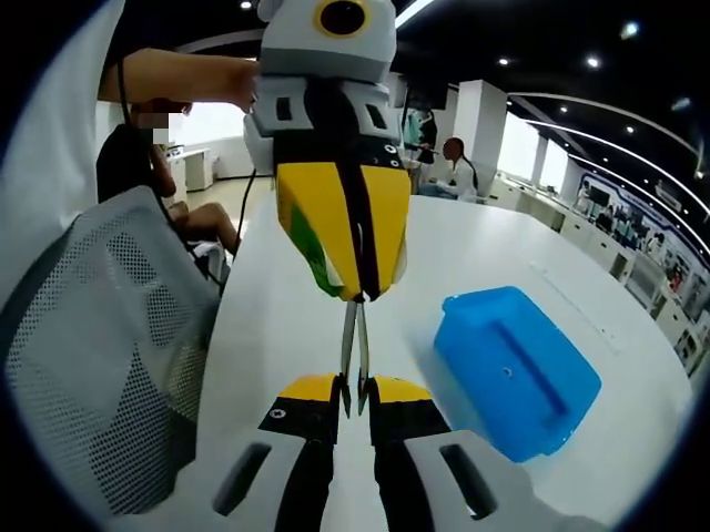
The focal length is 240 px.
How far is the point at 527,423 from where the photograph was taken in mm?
103

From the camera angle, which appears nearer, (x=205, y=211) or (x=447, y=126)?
(x=205, y=211)

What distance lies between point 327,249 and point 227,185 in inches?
167.00

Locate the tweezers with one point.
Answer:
(353, 356)

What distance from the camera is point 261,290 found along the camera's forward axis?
26.0 centimetres

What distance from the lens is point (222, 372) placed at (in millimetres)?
162

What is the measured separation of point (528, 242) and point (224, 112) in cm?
456.9

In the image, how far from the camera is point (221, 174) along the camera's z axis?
11.612 feet

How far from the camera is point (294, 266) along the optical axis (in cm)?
31.2

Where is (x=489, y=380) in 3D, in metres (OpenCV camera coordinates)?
(0.103, 0.085, 0.146)

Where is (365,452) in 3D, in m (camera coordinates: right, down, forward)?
(0.006, 0.126, 0.127)

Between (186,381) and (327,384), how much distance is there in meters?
0.170

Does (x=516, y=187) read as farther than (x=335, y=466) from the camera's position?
Yes

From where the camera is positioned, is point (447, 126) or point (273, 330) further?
point (447, 126)

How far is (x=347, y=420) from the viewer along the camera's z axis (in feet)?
0.486

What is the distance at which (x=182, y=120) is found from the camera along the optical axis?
106.81 inches

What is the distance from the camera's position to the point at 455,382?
183 mm

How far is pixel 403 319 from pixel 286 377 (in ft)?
0.449
